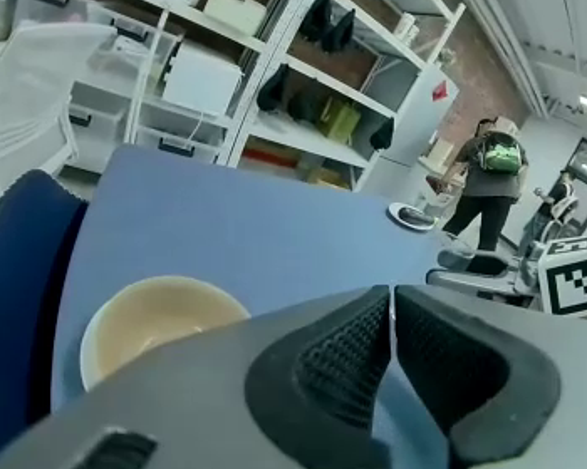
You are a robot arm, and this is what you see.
(1) nearer the camera? point (x=368, y=156) or point (x=155, y=131)
Reply in plain English.
Solution: Point (x=155, y=131) sits closer.
(2) Which is nearer to us in this shot, point (x=525, y=131) or point (x=514, y=41)? Reply in plain English.
Solution: Going with point (x=514, y=41).
(3) How far is point (x=163, y=211) from where the picture was taken? Reply in plain English.
Solution: The depth is 0.353 meters.
(4) Point (x=571, y=277) is how far from the camera? Reply in plain English.
Solution: 0.143 meters, roughly.
